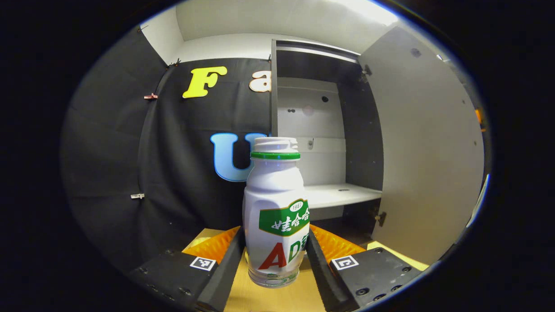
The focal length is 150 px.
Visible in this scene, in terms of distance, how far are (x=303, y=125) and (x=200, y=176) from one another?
2.082 ft

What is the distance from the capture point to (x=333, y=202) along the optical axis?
13.51 inches

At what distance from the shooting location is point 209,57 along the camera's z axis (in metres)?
0.796

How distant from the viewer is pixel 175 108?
71.5 cm

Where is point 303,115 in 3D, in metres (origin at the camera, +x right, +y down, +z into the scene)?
(0.128, -0.224, 0.661)

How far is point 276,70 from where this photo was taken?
34.5 centimetres

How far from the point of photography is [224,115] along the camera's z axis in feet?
2.576

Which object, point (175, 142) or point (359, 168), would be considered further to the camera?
point (175, 142)

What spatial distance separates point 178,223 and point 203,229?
175 mm

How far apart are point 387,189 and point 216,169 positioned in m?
0.795

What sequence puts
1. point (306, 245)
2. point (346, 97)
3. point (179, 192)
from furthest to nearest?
point (179, 192), point (346, 97), point (306, 245)

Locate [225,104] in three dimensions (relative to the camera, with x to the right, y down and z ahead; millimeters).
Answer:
(-314, -363, 793)

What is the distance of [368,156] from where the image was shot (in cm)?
47.7

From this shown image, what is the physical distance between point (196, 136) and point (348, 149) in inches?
32.45

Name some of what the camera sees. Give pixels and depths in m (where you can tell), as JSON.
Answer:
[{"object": "white bottle", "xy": [276, 207], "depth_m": 0.085}, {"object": "wooden table", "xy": [296, 301]}, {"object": "cabinet door", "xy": [422, 143]}, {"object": "open cabinet", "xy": [319, 143], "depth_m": 0.654}]

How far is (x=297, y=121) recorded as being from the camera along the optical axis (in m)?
0.655

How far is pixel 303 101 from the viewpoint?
2.188 ft

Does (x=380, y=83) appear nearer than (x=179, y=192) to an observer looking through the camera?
Yes
